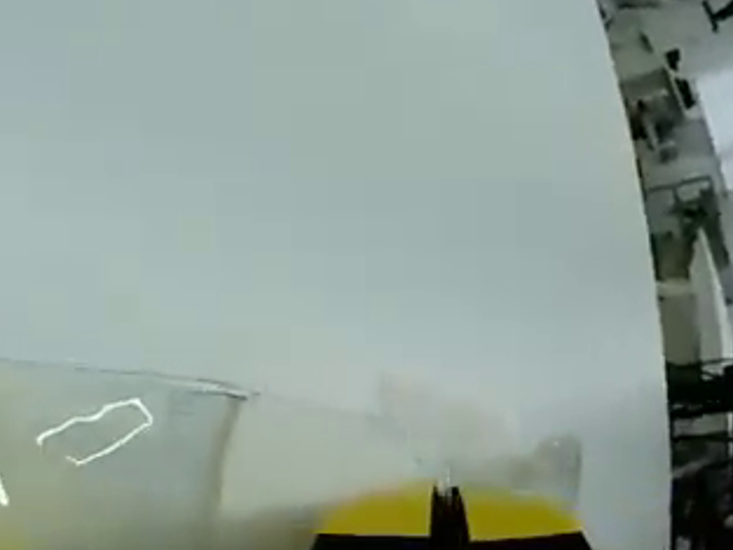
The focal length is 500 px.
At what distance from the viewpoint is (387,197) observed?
17.3 centimetres

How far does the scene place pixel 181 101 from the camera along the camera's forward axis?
11.7 cm

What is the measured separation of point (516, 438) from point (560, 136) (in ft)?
0.777

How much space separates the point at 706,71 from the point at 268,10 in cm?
563.1

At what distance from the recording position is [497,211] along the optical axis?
23.5 cm

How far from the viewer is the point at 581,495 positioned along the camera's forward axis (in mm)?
252

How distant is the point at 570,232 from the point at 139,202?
28.1 cm

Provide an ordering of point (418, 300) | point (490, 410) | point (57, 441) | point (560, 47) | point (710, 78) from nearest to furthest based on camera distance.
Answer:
point (57, 441) → point (418, 300) → point (490, 410) → point (560, 47) → point (710, 78)

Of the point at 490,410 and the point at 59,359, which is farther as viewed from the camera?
the point at 490,410

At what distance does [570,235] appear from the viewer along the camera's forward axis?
0.312 m

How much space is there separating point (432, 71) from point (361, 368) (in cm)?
14.2

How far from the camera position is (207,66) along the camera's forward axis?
12.4 cm

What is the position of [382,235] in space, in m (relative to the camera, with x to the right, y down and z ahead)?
(0.005, -0.013, 0.168)

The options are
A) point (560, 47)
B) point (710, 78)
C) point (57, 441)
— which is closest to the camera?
point (57, 441)

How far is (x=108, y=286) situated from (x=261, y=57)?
0.273 feet

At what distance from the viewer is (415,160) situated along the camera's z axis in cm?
19.0

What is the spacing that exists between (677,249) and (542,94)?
4.437 meters

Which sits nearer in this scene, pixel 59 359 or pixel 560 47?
pixel 59 359

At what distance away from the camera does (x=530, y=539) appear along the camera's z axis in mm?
73

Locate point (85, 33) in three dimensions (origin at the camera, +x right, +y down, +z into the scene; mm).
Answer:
(-71, -56, 97)

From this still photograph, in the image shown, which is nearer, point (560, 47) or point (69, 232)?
point (69, 232)

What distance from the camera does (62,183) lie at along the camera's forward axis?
91 millimetres

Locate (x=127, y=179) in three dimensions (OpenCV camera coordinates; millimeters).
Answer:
(-56, -21, 103)
